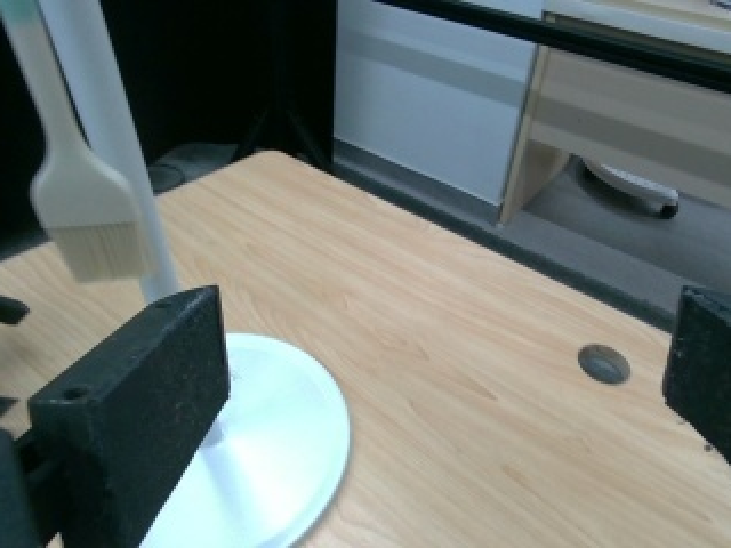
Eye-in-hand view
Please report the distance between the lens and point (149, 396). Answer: about 0.074m
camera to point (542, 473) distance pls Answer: about 0.365m
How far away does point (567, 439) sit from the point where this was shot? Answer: about 0.387m
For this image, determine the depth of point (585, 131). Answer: about 1.394m
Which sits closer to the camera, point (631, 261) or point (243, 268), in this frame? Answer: point (243, 268)
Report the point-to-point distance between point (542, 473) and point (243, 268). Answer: about 0.355m
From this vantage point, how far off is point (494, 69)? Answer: about 1.450m
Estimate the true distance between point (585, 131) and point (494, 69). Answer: about 0.326m
